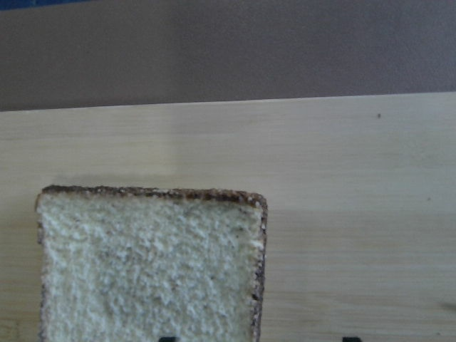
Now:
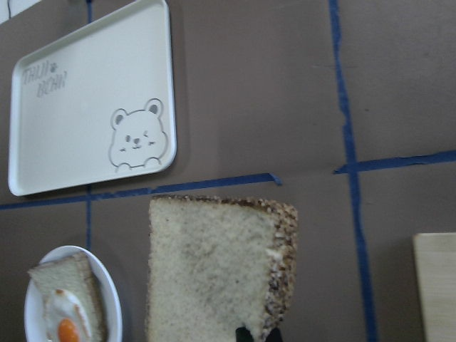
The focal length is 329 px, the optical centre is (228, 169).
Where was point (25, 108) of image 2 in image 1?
out of view
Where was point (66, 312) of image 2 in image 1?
out of view
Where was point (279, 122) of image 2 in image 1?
out of view
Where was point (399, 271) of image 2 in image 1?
out of view
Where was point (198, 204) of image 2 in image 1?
moved
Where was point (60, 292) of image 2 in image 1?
out of view
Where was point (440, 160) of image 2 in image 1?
out of view
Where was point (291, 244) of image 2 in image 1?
moved
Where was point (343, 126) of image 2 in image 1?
out of view
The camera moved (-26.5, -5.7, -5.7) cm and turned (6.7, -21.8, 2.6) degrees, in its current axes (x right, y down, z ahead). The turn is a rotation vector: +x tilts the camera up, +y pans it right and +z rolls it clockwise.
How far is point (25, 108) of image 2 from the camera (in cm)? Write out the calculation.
Match in image 1: out of view, so can't triangulate
Depth by eye ~ 63.9 cm
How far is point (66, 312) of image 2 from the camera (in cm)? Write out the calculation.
Match in image 1: out of view, so can't triangulate
Depth by eye ~ 45.0 cm
